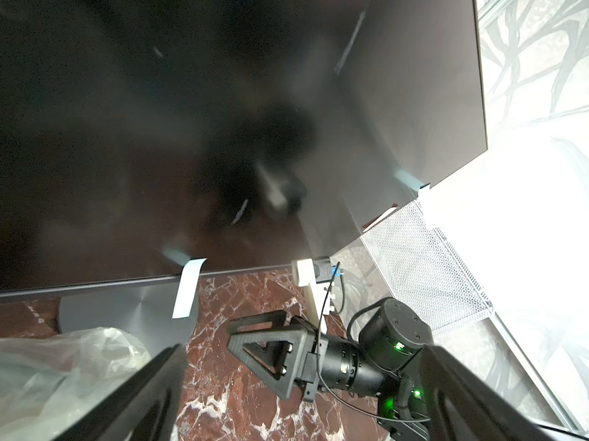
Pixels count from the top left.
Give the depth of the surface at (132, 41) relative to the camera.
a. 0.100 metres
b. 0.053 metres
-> a
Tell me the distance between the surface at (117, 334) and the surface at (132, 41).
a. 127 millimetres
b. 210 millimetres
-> b
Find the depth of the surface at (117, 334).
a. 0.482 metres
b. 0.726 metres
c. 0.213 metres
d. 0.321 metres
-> c
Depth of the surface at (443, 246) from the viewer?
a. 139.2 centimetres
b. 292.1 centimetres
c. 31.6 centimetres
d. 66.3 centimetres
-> d
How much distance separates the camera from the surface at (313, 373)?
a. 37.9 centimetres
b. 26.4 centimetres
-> b
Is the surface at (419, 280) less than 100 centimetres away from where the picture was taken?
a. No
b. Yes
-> b
